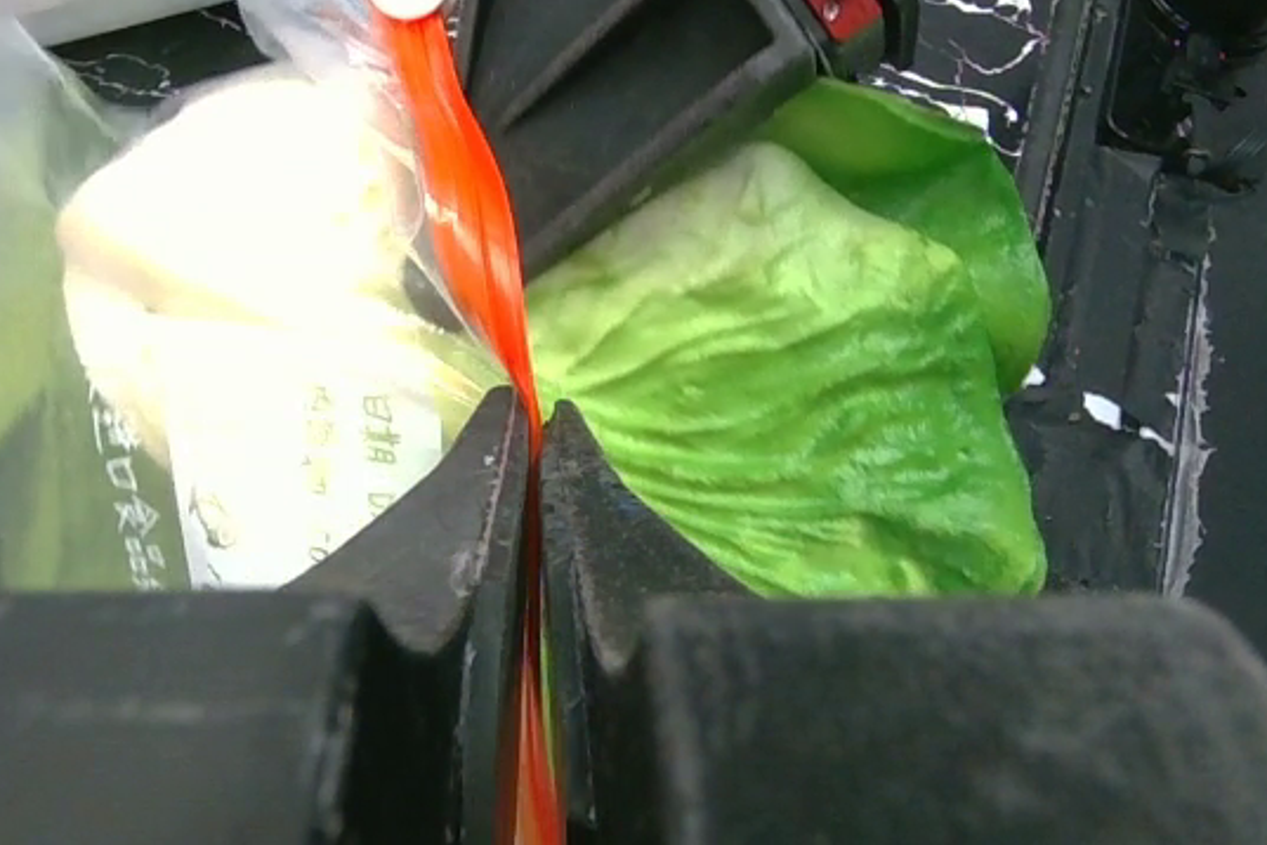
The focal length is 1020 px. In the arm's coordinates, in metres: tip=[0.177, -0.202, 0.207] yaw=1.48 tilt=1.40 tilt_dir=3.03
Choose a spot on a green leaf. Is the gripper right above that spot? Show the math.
Green leaf: pixel (791, 329)
Spot straight below the gripper: (534, 426)
Gap right in the picture ≈ 0.040 m
Gap up in the picture ≈ 0.020 m
Picture right, in the arm's axes = (cos(yaw), sin(yaw)) = (cos(1.48), sin(1.48)) = (0.091, 0.996)
Picture up, in the arm's axes = (-sin(yaw), cos(yaw)) = (-0.996, 0.091)
Move = gap right * picture right + gap up * picture up = 0.040 * (0.091, 0.996) + 0.020 * (-0.996, 0.091) = (-0.016, 0.042) m
New position = tip + move = (0.177, -0.202) + (-0.016, 0.042) = (0.161, -0.160) m
Distance to move = sqrt((-0.016)^2 + 0.042^2) = 0.045 m
Lined up (within 0.02 m)? 0.045 >= 0.02, so no
